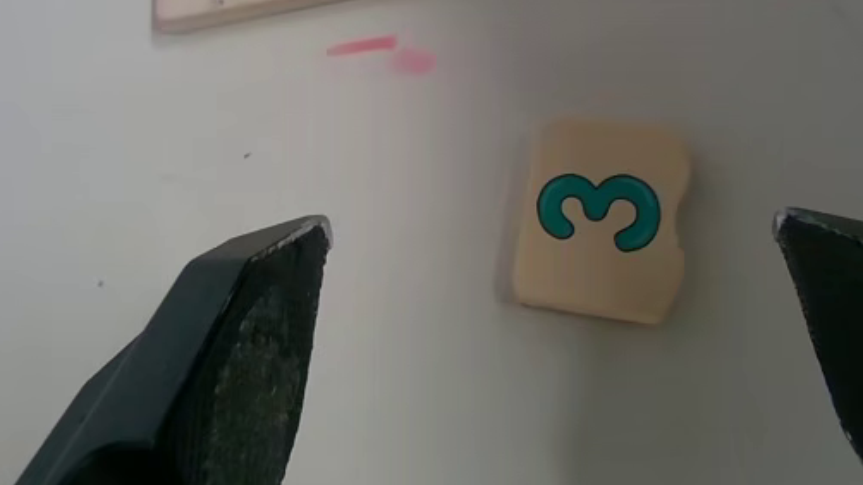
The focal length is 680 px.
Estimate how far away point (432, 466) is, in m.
0.105
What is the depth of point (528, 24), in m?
0.145
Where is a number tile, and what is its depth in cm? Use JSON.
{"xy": [600, 255], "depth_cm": 11.7}
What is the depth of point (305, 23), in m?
0.148
